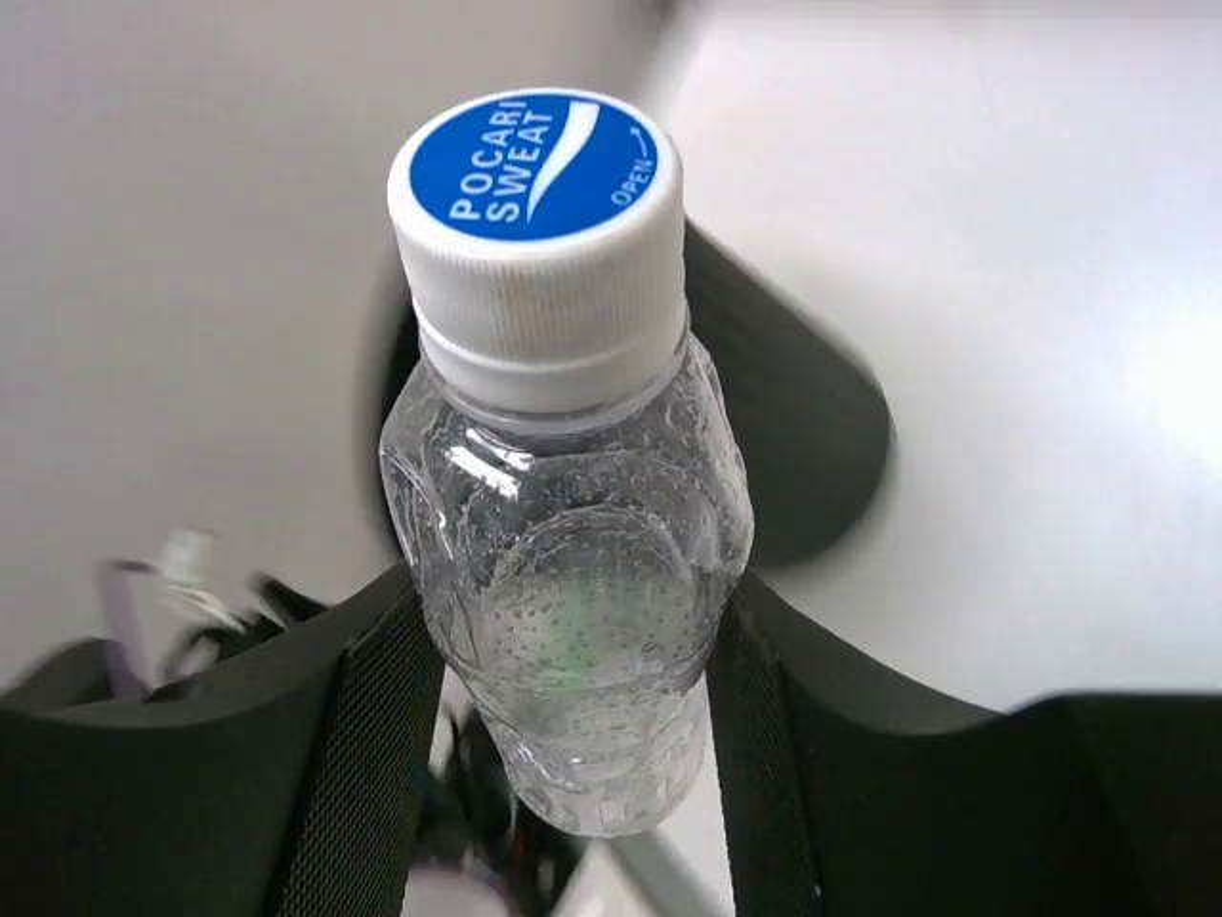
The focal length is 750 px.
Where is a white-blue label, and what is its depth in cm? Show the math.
Location: (527, 167)
Edge pixels: (409, 176), (658, 157)
Size in pixels = sqrt((658 - 409)**2 + (176 - 157)**2) = 250 px
Actual size ~ 2.4 cm
Distance = focal length * actual size / size in pixels = 750 * 2.4 / 250 = 7.2 cm
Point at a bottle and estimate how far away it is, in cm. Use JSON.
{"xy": [566, 482], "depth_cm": 8.2}
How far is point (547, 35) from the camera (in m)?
0.714
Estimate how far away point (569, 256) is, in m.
0.064
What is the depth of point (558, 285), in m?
0.065
